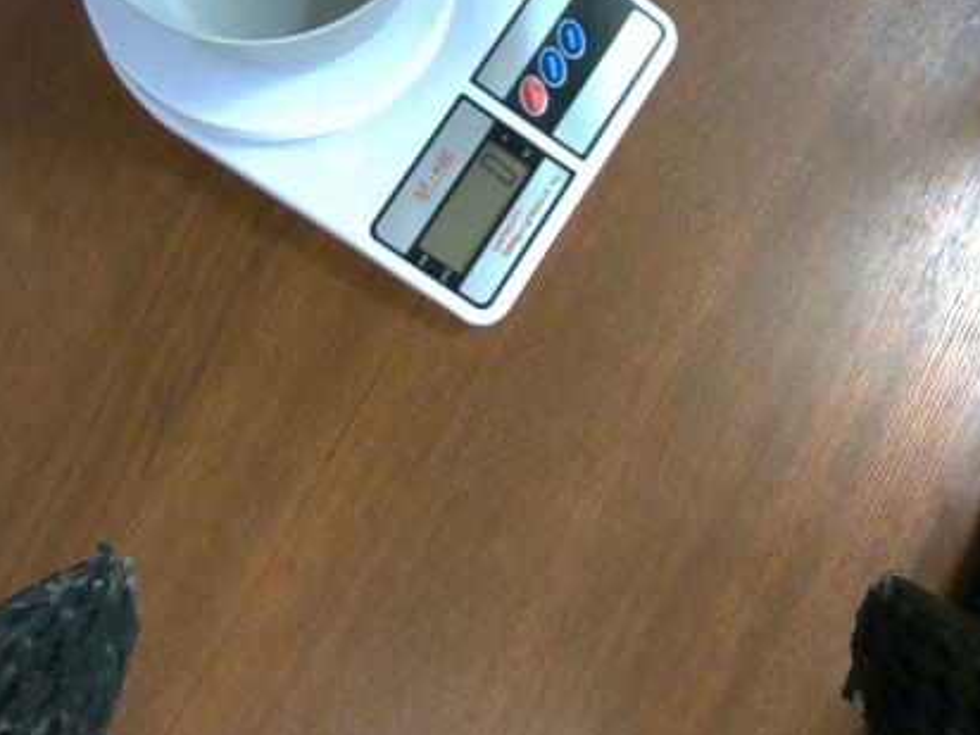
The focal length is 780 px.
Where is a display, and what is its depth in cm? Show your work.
Position in the image: (493, 179)
Endpoints: (439, 259), (511, 153)
Size in the image = √((511 − 439)² + (259 − 153)²) = 128 px
Actual size ≈ 5.2 cm
Depth = focal length × actual size / size in the image = 780 × 5.2 / 128 = 31.7 cm
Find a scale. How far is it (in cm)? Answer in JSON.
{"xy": [429, 143], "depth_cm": 30.3}
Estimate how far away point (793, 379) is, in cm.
32.6
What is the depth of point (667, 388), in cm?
32.2
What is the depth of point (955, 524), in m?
0.33
